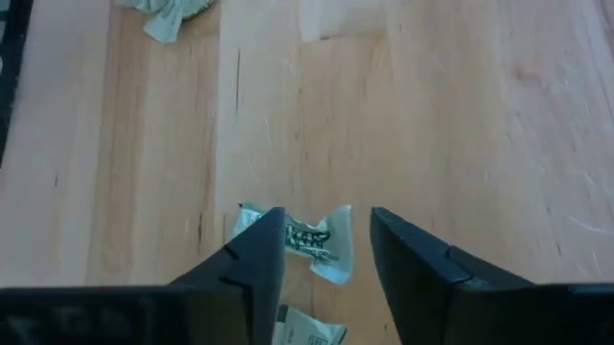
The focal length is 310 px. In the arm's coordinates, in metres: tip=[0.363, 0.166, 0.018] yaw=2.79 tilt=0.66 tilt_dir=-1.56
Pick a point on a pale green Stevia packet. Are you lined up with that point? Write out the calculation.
Pale green Stevia packet: pixel (320, 242)
Going straight down, the gripper lands at: (346, 228)
Gap right in the image ~ -0.011 m
Gap up in the image ~ -0.006 m
Image right, in the arm's axes = (cos(yaw), sin(yaw)) = (cos(2.79), sin(2.79)) = (-0.939, 0.344)
Image up, in the arm's axes = (-sin(yaw), cos(yaw)) = (-0.344, -0.939)
Move = gap right * image right + gap up * image up = -0.011 * (-0.939, 0.344) + (-0.006) * (-0.344, -0.939) = (0.012, 0.002) m
New position = tip + move = (0.363, 0.166) + (0.012, 0.002) = (0.375, 0.168) m
Distance to move = sqrt(0.012**2 + 0.002**2) = 0.012 m
Lined up (within 0.02 m)? 0.012 < 0.02, so yes
